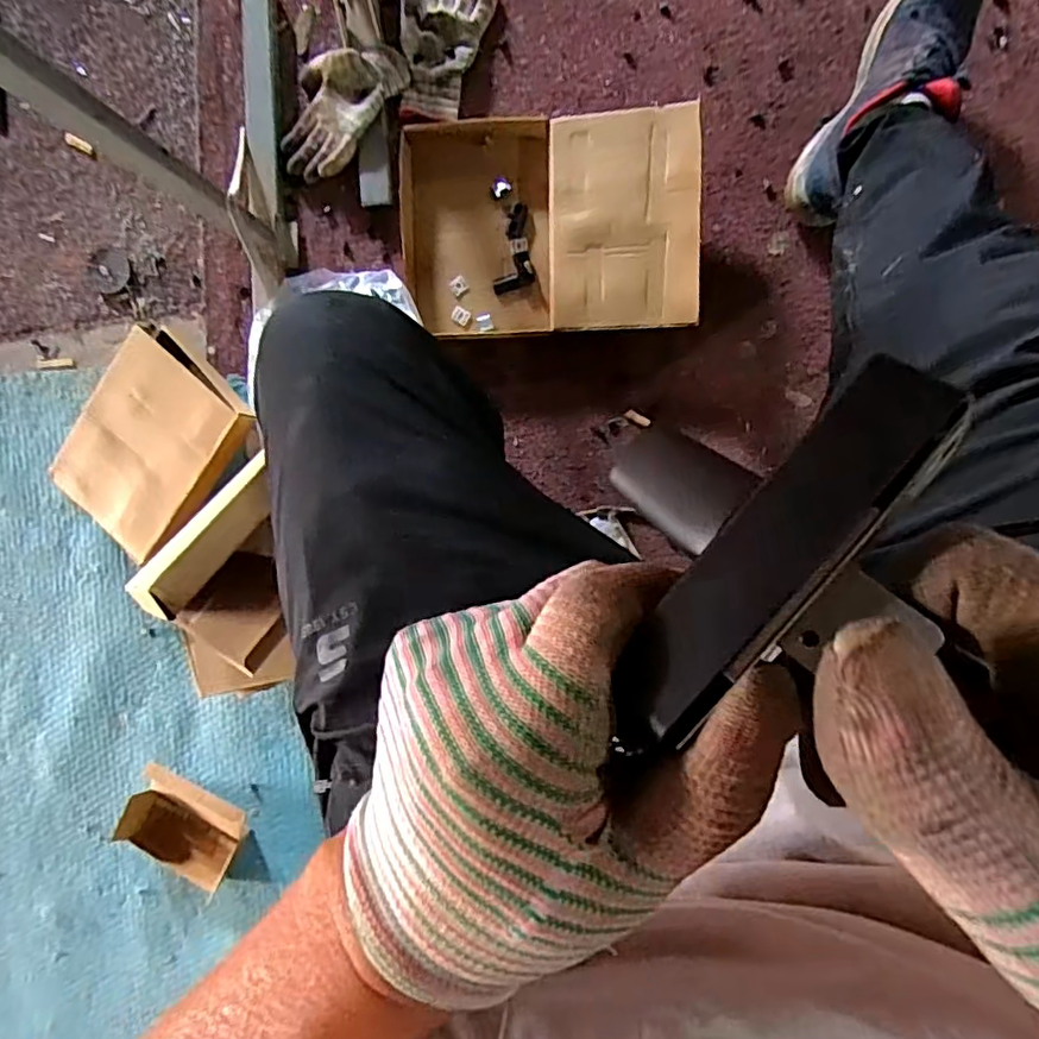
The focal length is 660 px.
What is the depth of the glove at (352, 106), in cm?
84.7
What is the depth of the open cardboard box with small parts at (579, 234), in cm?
82.4
